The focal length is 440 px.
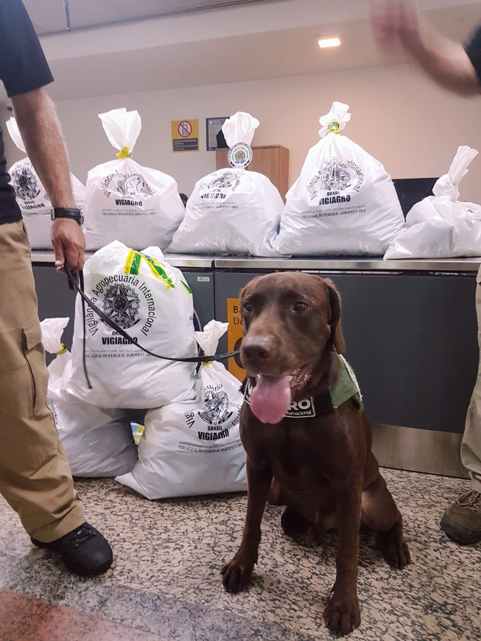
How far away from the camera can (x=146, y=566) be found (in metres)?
1.22

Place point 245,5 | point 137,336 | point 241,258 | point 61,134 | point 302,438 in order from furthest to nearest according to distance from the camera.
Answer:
point 245,5
point 241,258
point 137,336
point 61,134
point 302,438

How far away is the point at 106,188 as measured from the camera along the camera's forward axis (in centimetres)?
193

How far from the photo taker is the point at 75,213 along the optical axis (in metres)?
1.27

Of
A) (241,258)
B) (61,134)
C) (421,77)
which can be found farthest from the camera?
(241,258)

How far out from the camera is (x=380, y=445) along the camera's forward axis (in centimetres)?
177

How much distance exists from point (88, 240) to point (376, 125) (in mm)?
4239

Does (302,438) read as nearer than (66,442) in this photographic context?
Yes

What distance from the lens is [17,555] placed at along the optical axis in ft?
4.18

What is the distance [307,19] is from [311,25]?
6 cm

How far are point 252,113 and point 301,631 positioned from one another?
5.62 m

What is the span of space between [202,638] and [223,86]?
5.90 meters

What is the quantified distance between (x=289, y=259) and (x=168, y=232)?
0.63 metres

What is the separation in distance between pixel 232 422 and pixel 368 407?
546 millimetres

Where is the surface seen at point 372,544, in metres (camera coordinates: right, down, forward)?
(0.39, 0.66, 1.31)

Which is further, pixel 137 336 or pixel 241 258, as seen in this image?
pixel 241 258

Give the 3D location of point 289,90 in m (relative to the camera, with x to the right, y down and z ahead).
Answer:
(0.59, -2.77, 5.33)

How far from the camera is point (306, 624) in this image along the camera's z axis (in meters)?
1.04

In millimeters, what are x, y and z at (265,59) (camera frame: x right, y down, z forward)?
(263, -2768, 4691)

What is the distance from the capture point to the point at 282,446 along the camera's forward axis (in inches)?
41.5

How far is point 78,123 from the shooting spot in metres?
6.32

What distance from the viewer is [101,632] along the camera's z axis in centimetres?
101

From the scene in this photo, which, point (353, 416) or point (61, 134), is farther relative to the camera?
point (61, 134)
